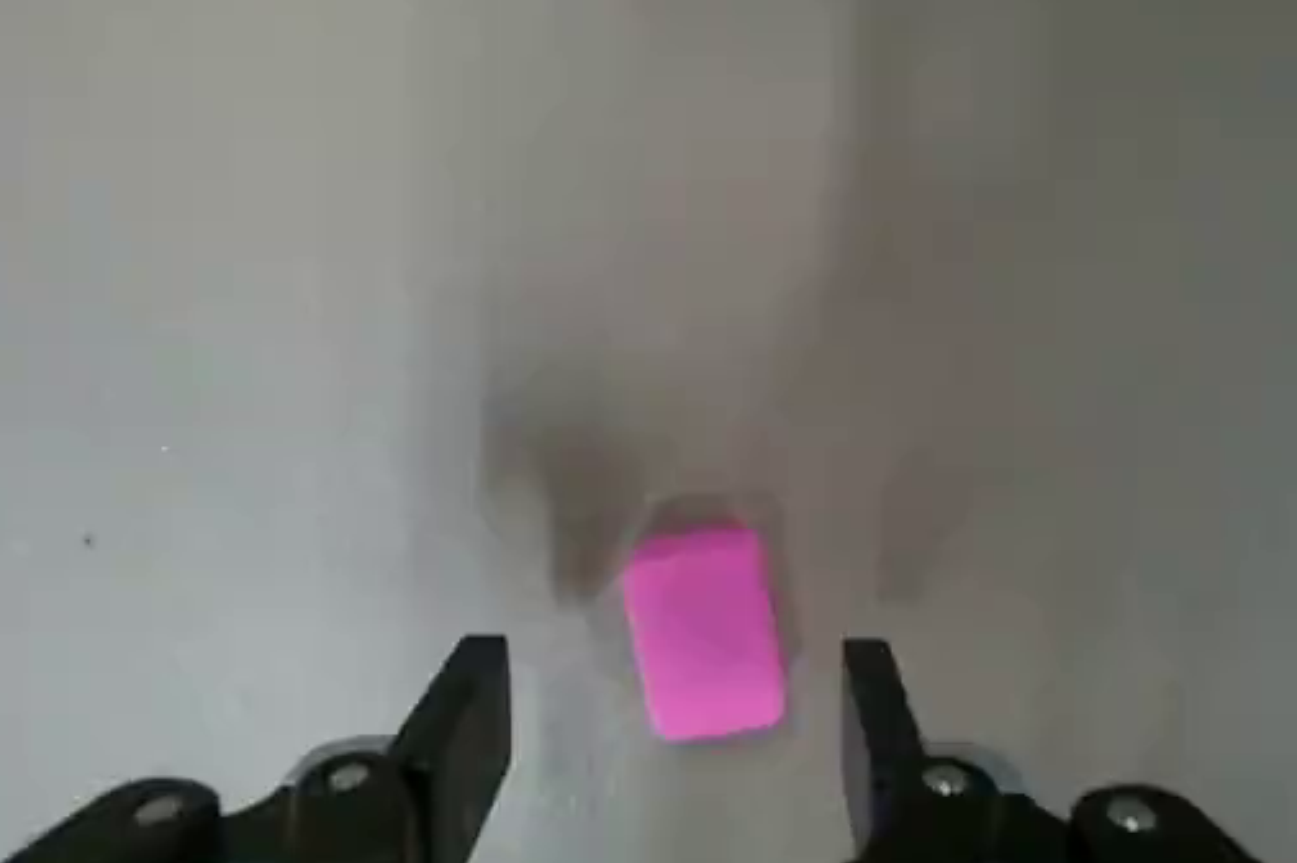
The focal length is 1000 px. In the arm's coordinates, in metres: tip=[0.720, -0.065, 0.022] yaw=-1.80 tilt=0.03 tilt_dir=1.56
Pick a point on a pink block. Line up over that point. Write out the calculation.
Pink block: at (694, 586)
Where the gripper would land: (685, 650)
Error right in the image ≈ 0.002 m
Error up in the image ≈ 0.012 m
Image right, in the arm's axes = (cos(yaw), sin(yaw)) = (cos(-1.80), sin(-1.80)) = (-0.227, -0.974)
Image up, in the arm's axes = (-sin(yaw), cos(yaw)) = (0.974, -0.227)
Move = error right · image right + error up · image up = 0.002 · (-0.227, -0.974) + 0.012 · (0.974, -0.227) = (0.011, -0.005) m
Goal = tip + move = (0.720, -0.065) + (0.011, -0.005) = (0.731, -0.070) m
Length of the move = √(0.011² + (-0.005)²) = 0.012 m
Lined up to begin with (within 0.02 m)? 0.012 < 0.02, so yes
